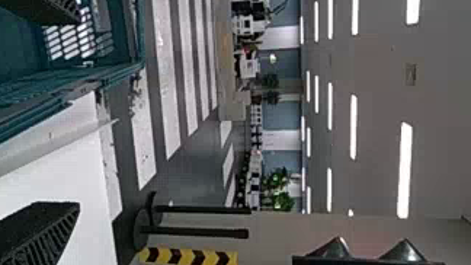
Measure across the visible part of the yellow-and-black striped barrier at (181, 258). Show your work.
Physical span ≈ 79.1 cm
Edges: (138, 255), (237, 262)
Span in the image = √((237 - 138)² + (262 - 255)²) = 99 px
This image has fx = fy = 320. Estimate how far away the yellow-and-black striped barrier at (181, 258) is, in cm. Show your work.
Distance = focal length · physical span / span in the image = 320 · 79.1 / 99 = 255.7 cm
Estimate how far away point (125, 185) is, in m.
2.355
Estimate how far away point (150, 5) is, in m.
2.966
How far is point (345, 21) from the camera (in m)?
6.473
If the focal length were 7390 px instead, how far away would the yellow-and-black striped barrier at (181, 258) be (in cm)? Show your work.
Distance = focal length · physical span / span in the image = 7390 · 79.1 / 99 = 5904.5 cm
